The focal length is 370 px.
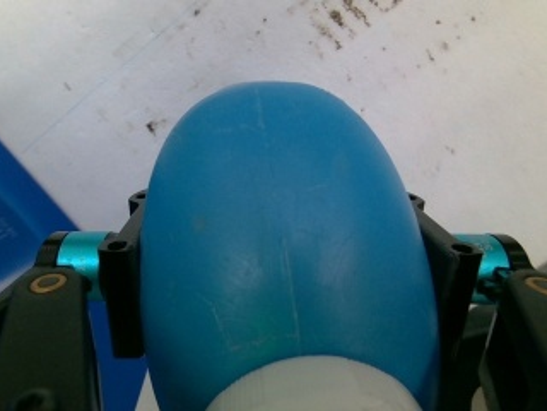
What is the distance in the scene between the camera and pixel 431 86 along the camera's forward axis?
25.1 cm

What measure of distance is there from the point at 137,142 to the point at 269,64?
0.099m

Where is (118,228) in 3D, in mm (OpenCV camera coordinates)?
(-109, 16, 251)

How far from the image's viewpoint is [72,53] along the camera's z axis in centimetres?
21.8

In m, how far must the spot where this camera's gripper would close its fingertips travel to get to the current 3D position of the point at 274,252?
0.044

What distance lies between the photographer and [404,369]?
0.230 feet

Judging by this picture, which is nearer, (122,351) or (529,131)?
(122,351)

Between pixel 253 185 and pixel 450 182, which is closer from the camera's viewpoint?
pixel 253 185

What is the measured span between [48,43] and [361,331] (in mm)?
245

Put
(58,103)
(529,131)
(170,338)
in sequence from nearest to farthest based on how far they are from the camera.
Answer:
(170,338), (58,103), (529,131)

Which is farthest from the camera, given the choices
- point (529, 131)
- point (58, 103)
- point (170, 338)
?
point (529, 131)

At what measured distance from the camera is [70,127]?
0.754ft

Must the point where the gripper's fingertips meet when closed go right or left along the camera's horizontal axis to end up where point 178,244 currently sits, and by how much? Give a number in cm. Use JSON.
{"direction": "left", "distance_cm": 1.8}

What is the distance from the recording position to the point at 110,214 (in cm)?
24.9

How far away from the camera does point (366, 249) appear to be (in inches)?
2.91

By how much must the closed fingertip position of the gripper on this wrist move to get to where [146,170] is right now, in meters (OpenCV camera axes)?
(-0.085, -0.031, 0.130)

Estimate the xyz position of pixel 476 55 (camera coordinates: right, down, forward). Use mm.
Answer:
(129, -96, 249)

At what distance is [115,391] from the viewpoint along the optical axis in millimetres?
189

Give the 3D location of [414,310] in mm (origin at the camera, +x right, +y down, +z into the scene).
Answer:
(27, 21, 75)

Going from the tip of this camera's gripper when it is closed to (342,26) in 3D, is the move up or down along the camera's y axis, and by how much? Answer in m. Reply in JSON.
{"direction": "up", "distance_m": 0.118}

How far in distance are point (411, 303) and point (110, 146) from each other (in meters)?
0.218

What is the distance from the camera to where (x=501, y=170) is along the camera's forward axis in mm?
273

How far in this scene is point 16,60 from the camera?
0.215 meters

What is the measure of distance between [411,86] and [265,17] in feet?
0.339

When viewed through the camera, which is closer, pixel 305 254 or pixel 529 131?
pixel 305 254

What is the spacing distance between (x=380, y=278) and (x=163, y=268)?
4.2 cm
